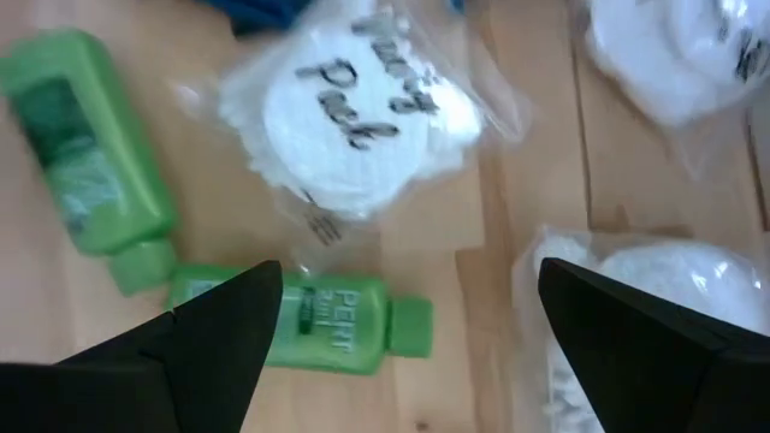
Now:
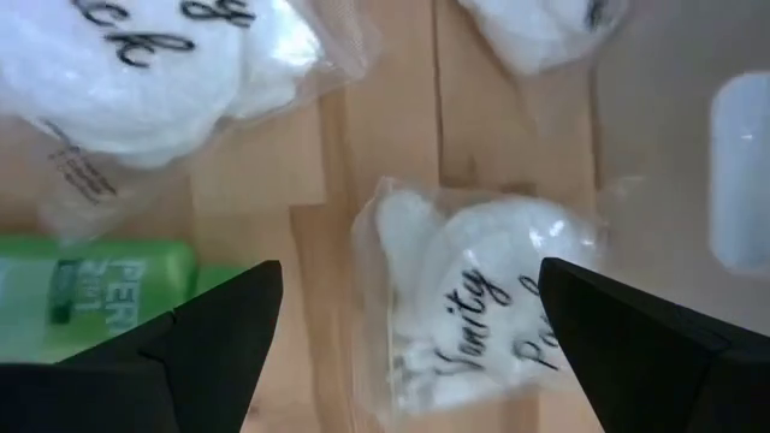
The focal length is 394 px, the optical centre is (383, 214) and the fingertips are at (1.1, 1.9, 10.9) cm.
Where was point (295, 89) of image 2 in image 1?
[462, 154]
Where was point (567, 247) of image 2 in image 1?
[733, 288]
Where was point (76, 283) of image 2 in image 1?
[315, 305]
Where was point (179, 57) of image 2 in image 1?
[388, 139]
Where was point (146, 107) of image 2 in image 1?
[364, 176]
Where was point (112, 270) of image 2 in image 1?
[337, 296]
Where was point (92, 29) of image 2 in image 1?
[333, 125]
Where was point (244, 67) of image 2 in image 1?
[430, 142]
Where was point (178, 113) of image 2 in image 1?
[384, 179]
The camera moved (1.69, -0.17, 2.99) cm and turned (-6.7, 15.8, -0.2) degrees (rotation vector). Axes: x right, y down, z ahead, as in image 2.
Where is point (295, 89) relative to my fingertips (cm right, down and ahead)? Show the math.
In image 1: (462, 154)
Lens distortion: small
Without the rotation = (462, 154) rotated by (6.7, -15.8, 0.2) degrees = (353, 107)
Parallax in x = 353 - 295 = 58 px
Pixels from centre = 353 - 383 = -30 px
Depth = (focal length * move right - pixels from centre * move ahead) / parallax = (394 * 1.69 - (-30) * 2.99) / 58 = (665.86 - (-89.7)) / 58 = 755.56 / 58 = 13.0 cm
Right of the camera = (x - centre x) * depth / focal length = (295 - 383) * 13.0 / 394 = -2.9 cm
Down from the camera = (y - centre y) * depth / focal length = (89 - 214) * 13.0 / 394 = -4.1 cm
From the fingertips = (right, down, depth) - fingertips = (-2.9, -4.1, 13.0) - (1.1, 1.9, 10.9) = (-4.0, -6.0, 2.1) cm
Would the fingertips close on that exact spot? no
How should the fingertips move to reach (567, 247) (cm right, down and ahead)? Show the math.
In image 1: (733, 288)
Lens distortion: small, but the parallax is too slight for a reliable depth
Depth ≈ 15.8 cm
Right of the camera = (x - centre x) * depth / focal length = (567 - 383) * 15.8 / 394 = 7.4 cm
Down from the camera = (y - centre y) * depth / focal length = (247 - 214) * 15.8 / 394 = 1.3 cm
From the fingertips = (right, down, depth) - fingertips = (7.4, 1.3, 15.8) - (1.1, 1.9, 10.9) = (6.3, -0.6, 4.9) cm
Would the fingertips close on that exact spot? no
